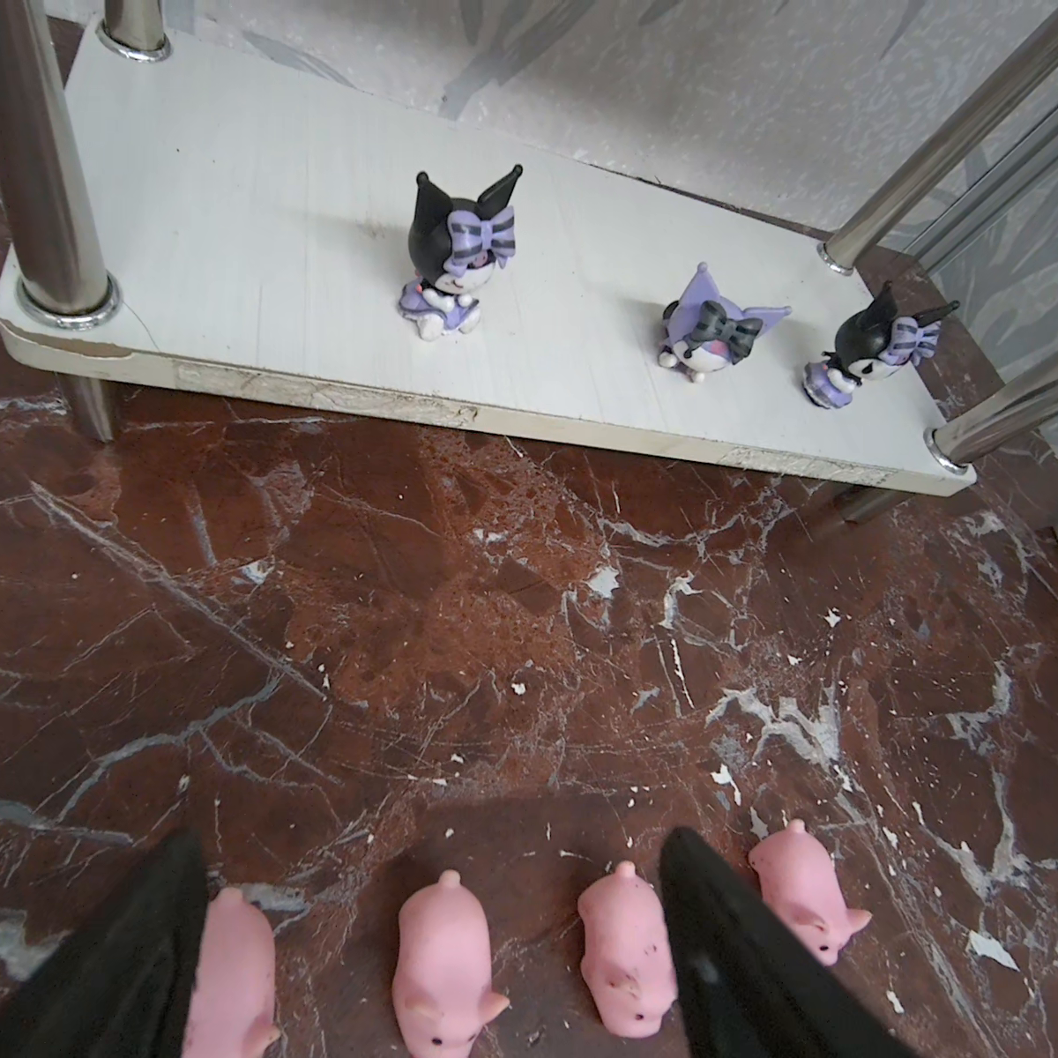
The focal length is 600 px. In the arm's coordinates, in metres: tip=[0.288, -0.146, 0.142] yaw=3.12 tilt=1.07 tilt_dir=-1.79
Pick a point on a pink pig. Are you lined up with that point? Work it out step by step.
Pink pig: pixel (793, 861)
Where the gripper would land if lowered straight down: (301, 904)
Offset right in the image ≈ 0.195 m
Offset up in the image ≈ 0.013 m
Image right, in the arm's axes = (cos(yaw), sin(yaw)) = (cos(3.12), sin(3.12)) = (-1.000, 0.022)
Image up, in the arm's axes = (-sin(yaw), cos(yaw)) = (-0.022, -1.000)
Move = offset right × image right + offset up × image up = 0.195 × (-1.000, 0.022) + 0.013 × (-0.022, -1.000) = (-0.195, -0.009) m
Target = tip + move = (0.288, -0.146) + (-0.195, -0.009) = (0.093, -0.155) m
Length of the move = √((-0.195)² + (-0.009)²) = 0.195 m
Lined up (within 0.02 m)? 0.195 ≥ 0.02, so no
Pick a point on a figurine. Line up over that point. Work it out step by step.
Figurine: pixel (458, 233)
Where the gripper would land if lowered straight down: (301, 904)
Offset right in the image ≈ 0.014 m
Offset up in the image ≈ 0.187 m
Image right, in the arm's axes = (cos(yaw), sin(yaw)) = (cos(3.12), sin(3.12)) = (-1.000, 0.022)
Image up, in the arm's axes = (-sin(yaw), cos(yaw)) = (-0.022, -1.000)
Move = offset right × image right + offset up × image up = 0.014 × (-1.000, 0.022) + 0.187 × (-0.022, -1.000) = (-0.018, -0.187) m
Target = tip + move = (0.288, -0.146) + (-0.018, -0.187) = (0.270, -0.333) m
Length of the move = √((-0.018)² + (-0.187)²) = 0.188 m
Already lined up (within 0.02 m)? 0.188 ≥ 0.02, so no
